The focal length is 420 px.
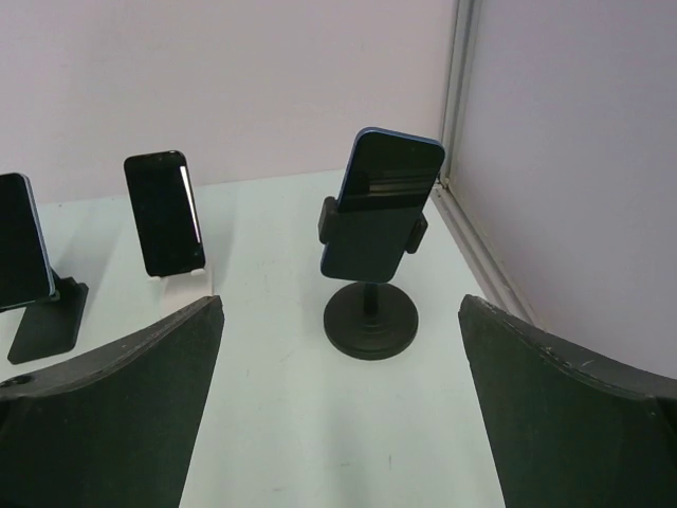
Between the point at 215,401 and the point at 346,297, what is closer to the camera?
the point at 215,401

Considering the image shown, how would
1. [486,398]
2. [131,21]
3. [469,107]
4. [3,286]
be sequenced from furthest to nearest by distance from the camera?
1. [469,107]
2. [131,21]
3. [3,286]
4. [486,398]

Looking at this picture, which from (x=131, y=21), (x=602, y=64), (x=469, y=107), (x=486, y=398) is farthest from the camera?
(x=469, y=107)

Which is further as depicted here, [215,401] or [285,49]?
[285,49]

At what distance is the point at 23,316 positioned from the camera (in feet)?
1.688

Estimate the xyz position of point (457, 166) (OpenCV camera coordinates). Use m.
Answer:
(0.206, -0.164, 0.745)

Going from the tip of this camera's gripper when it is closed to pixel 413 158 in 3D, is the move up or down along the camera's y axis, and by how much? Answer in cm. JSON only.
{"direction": "up", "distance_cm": 9.0}

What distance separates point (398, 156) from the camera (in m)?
0.303

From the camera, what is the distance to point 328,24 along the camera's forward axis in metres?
0.608

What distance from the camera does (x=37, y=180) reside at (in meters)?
0.703

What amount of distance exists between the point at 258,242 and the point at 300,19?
1.086 feet

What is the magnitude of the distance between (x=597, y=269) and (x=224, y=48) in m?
0.573

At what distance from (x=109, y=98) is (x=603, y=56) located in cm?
65.5

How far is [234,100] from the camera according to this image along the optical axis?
66.2 cm

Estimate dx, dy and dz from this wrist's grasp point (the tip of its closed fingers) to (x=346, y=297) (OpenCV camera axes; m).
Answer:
(0.005, 0.033, 0.358)

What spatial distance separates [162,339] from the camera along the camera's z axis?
0.101 metres

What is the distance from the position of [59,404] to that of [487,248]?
0.618m

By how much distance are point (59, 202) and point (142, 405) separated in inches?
31.00

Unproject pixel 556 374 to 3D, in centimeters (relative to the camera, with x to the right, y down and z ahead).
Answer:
(4.2, 2.3, 8.1)

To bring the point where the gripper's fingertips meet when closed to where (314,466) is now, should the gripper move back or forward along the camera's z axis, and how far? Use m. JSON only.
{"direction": "forward", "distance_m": 0.230}

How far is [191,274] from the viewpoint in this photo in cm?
51.0

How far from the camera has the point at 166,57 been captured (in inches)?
23.84

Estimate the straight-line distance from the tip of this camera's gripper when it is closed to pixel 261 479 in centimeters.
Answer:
29.8

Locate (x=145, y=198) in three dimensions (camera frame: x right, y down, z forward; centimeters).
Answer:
(-23.2, -6.9, 48.3)

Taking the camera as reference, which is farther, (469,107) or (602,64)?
(469,107)

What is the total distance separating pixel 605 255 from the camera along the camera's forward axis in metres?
0.407
